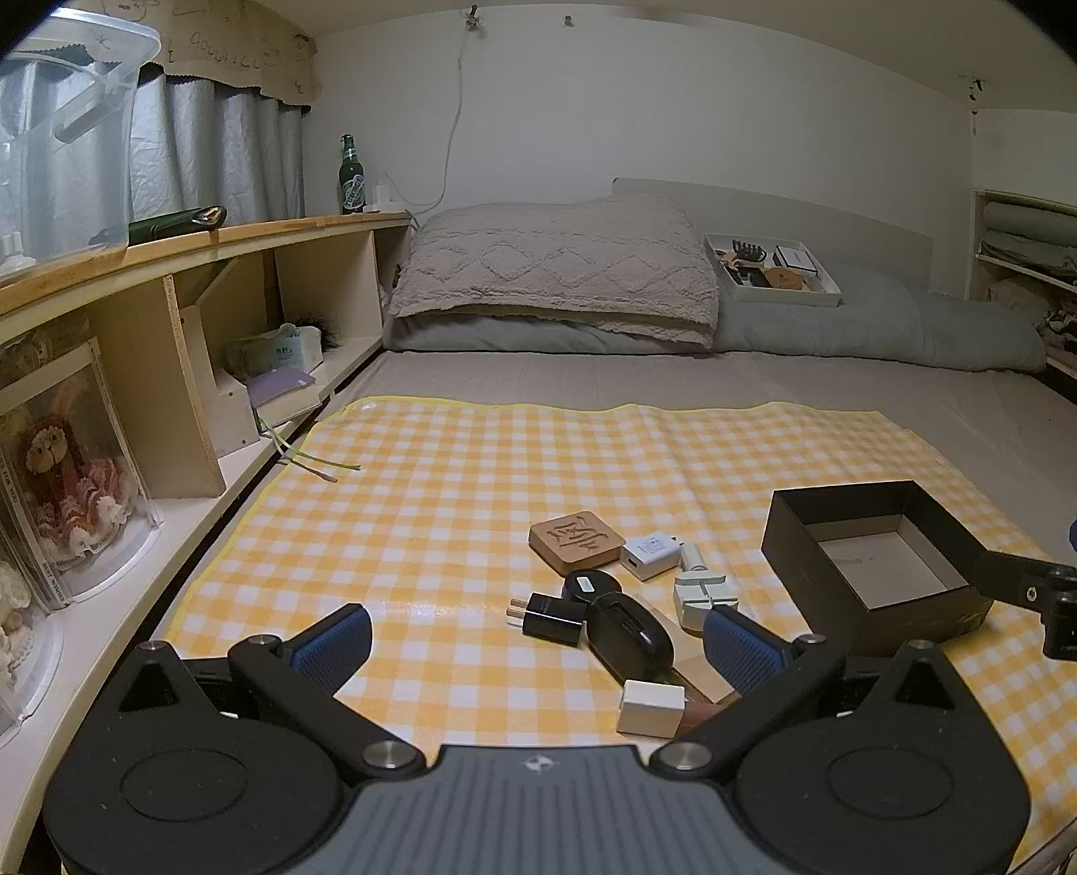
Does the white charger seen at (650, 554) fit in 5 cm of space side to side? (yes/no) yes
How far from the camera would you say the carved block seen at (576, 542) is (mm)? approx. 466 mm
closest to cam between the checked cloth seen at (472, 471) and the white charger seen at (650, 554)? the white charger
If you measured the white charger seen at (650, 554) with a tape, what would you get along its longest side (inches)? approx. 2.2 in
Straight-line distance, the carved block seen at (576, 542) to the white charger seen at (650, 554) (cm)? approx. 7.0 cm
